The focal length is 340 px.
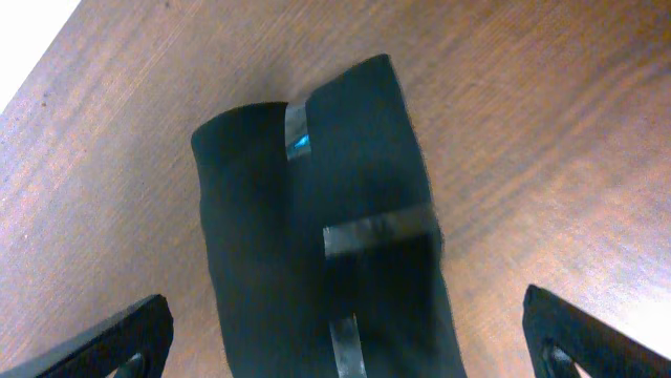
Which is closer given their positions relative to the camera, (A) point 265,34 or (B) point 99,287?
(A) point 265,34

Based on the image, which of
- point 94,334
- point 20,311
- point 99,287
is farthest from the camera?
point 20,311

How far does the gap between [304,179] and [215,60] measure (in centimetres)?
15.3

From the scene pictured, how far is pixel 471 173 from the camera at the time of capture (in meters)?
0.181

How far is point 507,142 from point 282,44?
162 millimetres

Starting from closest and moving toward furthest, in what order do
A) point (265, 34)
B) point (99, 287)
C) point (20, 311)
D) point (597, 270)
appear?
1. point (597, 270)
2. point (265, 34)
3. point (99, 287)
4. point (20, 311)

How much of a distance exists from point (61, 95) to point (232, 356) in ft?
1.064

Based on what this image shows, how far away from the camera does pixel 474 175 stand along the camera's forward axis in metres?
0.180

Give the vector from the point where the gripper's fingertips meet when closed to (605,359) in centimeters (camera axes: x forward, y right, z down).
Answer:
(-3.4, 4.9, -0.4)

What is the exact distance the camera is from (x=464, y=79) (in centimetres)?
18.9

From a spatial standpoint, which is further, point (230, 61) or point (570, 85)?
point (230, 61)

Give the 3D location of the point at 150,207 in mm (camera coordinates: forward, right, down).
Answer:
(268, -144, 16)

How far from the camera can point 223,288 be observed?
18.5 cm

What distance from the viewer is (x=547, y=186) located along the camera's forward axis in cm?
16.7

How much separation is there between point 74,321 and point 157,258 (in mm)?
106

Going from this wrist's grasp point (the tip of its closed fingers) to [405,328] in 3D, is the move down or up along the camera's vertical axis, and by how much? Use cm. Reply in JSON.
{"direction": "down", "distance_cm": 2.6}

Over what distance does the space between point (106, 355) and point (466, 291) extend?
158mm

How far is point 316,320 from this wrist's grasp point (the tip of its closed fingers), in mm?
69

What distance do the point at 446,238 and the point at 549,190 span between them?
55 millimetres

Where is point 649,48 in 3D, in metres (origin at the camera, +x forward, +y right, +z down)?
(0.158, 0.148, -0.065)

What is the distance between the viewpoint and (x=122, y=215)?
11.01 inches

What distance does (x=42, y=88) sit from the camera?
351mm

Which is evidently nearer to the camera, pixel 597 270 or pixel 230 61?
pixel 597 270

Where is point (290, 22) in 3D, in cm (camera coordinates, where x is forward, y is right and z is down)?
(24.0, -2.9, -11.7)

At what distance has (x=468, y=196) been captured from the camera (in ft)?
0.590

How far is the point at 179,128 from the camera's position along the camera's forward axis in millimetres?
267

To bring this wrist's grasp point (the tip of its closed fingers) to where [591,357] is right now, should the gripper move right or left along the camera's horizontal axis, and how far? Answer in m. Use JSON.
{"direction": "right", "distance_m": 0.049}
